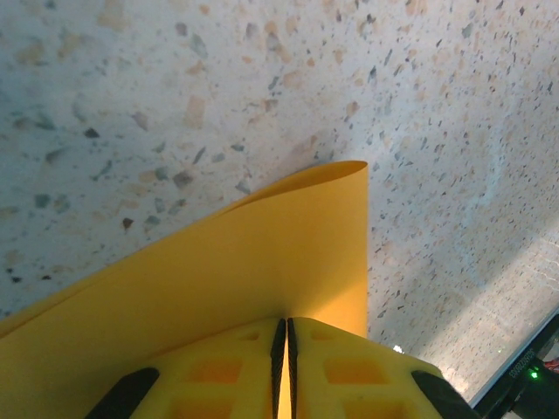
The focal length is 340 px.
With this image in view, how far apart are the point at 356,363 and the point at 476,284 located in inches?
5.70

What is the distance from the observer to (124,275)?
0.059 meters

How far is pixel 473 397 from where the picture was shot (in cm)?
31.8

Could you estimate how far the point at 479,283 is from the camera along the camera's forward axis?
18.2 centimetres

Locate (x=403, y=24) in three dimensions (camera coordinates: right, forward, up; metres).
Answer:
(0.027, 0.074, 0.041)

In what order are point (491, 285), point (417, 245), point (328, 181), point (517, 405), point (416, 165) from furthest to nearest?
point (517, 405) → point (491, 285) → point (417, 245) → point (416, 165) → point (328, 181)

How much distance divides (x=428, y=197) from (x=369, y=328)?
0.053 meters

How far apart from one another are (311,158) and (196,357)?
4.7 cm

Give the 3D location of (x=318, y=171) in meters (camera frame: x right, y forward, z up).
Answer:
(0.009, 0.076, 0.008)

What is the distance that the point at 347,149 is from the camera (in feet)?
0.263

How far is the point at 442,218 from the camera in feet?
0.407

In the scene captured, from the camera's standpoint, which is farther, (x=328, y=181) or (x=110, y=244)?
(x=328, y=181)

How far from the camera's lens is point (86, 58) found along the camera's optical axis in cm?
4.4

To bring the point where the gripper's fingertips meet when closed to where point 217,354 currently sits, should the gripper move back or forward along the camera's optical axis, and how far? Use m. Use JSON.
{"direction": "back", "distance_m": 0.025}

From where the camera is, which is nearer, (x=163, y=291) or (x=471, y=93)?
(x=163, y=291)

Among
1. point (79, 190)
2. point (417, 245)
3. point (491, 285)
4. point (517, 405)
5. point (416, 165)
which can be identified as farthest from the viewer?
point (517, 405)

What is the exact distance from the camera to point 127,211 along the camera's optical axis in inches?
2.20

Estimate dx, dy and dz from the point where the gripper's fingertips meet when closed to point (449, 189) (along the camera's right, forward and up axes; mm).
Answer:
(58, 25, 41)

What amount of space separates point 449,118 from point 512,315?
24.0 centimetres

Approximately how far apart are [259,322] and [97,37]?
6.7cm

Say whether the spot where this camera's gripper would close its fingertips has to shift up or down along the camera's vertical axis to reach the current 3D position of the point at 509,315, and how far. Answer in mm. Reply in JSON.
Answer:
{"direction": "down", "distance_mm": 48}

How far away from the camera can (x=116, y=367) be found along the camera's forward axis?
0.065 metres

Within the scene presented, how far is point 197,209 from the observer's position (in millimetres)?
63

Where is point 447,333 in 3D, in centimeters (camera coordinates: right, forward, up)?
(9.3, 18.6, -6.9)

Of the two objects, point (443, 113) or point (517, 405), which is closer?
point (443, 113)

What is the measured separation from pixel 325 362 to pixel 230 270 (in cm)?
2.6

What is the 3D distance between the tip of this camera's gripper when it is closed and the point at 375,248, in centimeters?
3.8
